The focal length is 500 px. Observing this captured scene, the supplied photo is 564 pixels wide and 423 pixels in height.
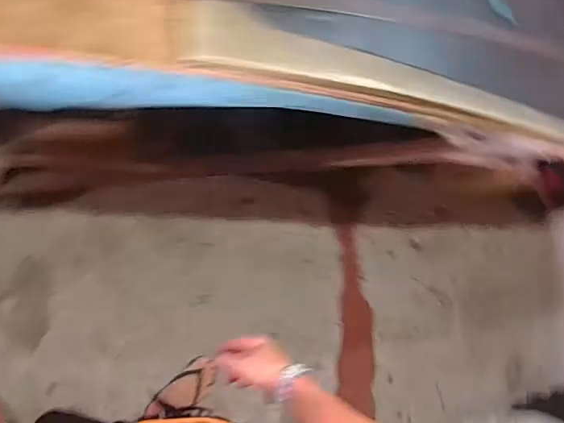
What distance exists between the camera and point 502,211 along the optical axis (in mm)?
2119

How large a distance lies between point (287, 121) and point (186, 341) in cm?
67.8

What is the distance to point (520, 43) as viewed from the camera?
3.601 feet

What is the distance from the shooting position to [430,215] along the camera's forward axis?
6.312 feet

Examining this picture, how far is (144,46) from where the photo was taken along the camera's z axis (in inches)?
25.20

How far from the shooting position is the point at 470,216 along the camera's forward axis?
6.646 ft

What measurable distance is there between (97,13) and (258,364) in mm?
534

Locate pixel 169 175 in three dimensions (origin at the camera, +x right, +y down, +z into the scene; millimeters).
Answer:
(-294, -94, 1269)

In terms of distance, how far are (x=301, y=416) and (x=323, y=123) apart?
2.824 feet

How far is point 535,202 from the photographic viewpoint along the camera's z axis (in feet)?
7.282

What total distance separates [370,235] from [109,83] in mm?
1264

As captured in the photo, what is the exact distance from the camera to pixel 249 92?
2.401 feet

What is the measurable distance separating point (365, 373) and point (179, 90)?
51.00 inches

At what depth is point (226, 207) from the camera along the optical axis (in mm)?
1482

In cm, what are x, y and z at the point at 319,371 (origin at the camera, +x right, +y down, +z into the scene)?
(13.5, 51.7, 156.2)

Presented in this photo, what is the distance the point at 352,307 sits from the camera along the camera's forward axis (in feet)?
5.629

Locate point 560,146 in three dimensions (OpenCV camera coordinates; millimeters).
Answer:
(776, -167, 1201)
